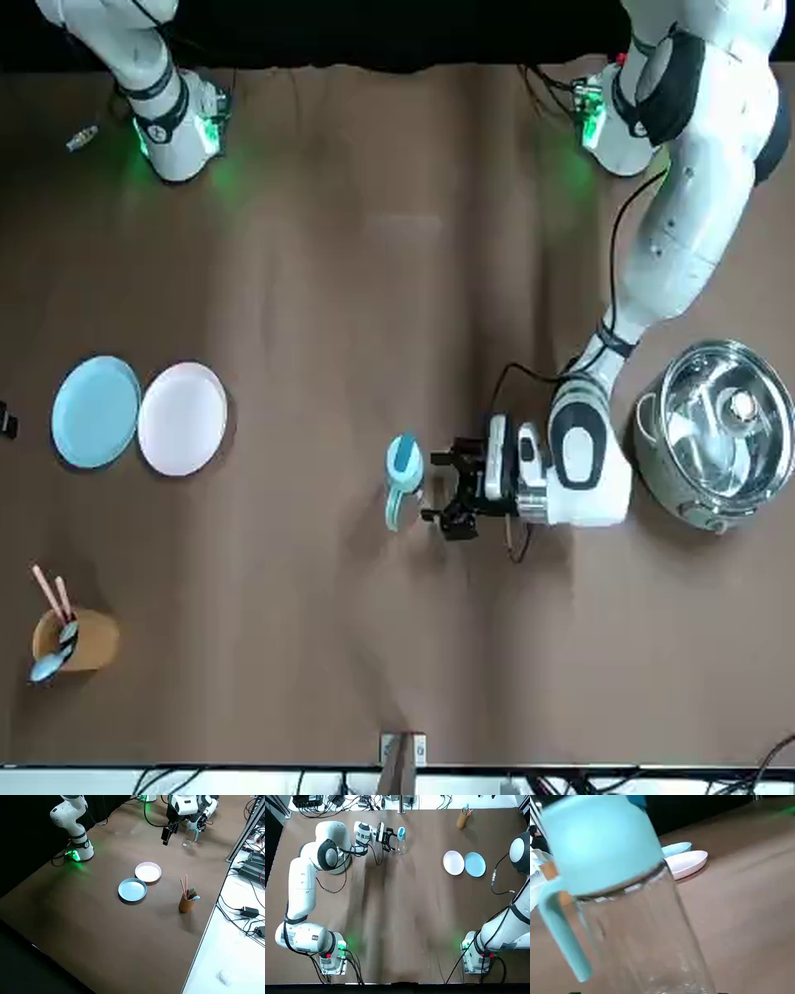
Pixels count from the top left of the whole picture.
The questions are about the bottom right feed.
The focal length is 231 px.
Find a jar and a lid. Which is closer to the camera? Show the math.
Jar: pixel (650, 971), depth ≈ 15.1 cm
Lid: pixel (601, 835), depth ≈ 11.9 cm
Comparison: 11.9 < 15.1
Answer: lid
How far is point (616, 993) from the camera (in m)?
0.28
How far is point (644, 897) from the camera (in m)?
0.13
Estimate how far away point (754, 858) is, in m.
0.53
